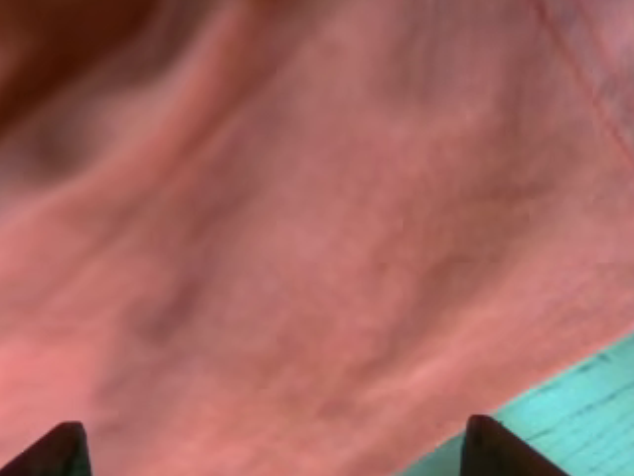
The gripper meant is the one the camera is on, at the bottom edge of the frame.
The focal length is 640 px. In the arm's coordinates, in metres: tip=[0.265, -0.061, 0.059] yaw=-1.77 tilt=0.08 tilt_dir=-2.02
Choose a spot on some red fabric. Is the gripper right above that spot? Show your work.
Red fabric: pixel (212, 168)
Where the gripper would land: (252, 269)
Offset right in the image ≈ -0.009 m
Offset up in the image ≈ 0.025 m
Image right, in the arm's axes = (cos(yaw), sin(yaw)) = (cos(-1.77), sin(-1.77)) = (-0.198, -0.980)
Image up, in the arm's axes = (-sin(yaw), cos(yaw)) = (0.980, -0.198)
Move = offset right × image right + offset up × image up = -0.009 × (-0.198, -0.980) + 0.025 × (0.980, -0.198) = (0.026, 0.004) m
Goal = tip + move = (0.265, -0.061) + (0.026, 0.004) = (0.291, -0.057) m
Length of the move = √(0.026² + 0.004²) = 0.026 m
Lined up (within 0.02 m)? 0.026 ≥ 0.02, so no
